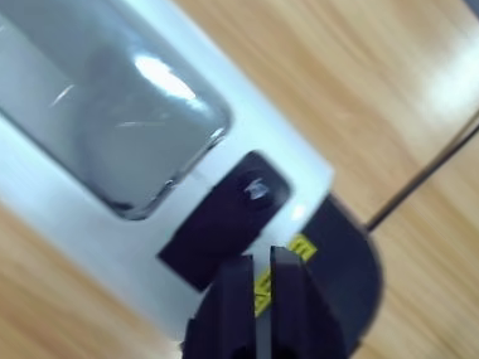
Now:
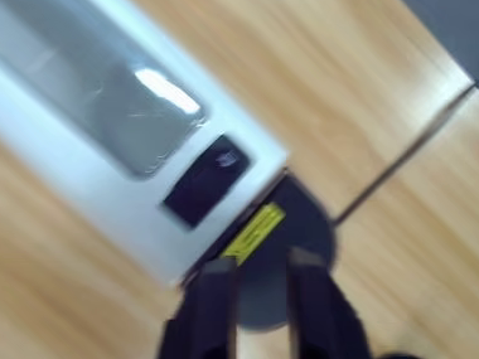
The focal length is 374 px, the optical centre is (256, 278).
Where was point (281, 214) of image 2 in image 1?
[313, 248]
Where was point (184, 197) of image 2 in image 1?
[193, 244]
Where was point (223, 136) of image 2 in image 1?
[253, 154]
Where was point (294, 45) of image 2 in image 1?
[319, 25]
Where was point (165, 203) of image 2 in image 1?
[166, 252]
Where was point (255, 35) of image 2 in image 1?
[274, 12]
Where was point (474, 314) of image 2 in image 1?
out of view
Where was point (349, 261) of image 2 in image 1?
hidden
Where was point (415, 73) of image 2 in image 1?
[456, 62]
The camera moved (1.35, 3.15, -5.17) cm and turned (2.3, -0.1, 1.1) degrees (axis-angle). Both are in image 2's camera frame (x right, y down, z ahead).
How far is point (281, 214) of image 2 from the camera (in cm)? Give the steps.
Match in image 1: (313, 248)
Lens distortion: small
Without the rotation = (313, 248) rotated by (-2.3, 0.1, -1.1) degrees = (313, 262)
Disparity in y = 262 - 214 = 48 px
Pixels from centre = 262 - 278 = -16 px
Depth = (focal length · move down - pixels from centre · move ahead) / disparity = (374 · 3.15 - (-16) · (-5.17)) / 48 = (1178.1 - 82.72) / 48 = 1095.38 / 48 = 22.8 cm
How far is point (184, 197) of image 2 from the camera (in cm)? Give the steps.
Match in image 1: (193, 244)
Lens distortion: small
Without the rotation = (193, 244) rotated by (-2.3, 0.1, -1.1) degrees = (193, 260)
Disparity in y = 260 - 197 = 63 px
Pixels from centre = 260 - 278 = -18 px
Depth = (focal length · move down - pixels from centre · move ahead) / disparity = (374 · 3.15 - (-18) · (-5.17)) / 63 = (1178.1 - 93.06) / 63 = 1085.04 / 63 = 17.2 cm
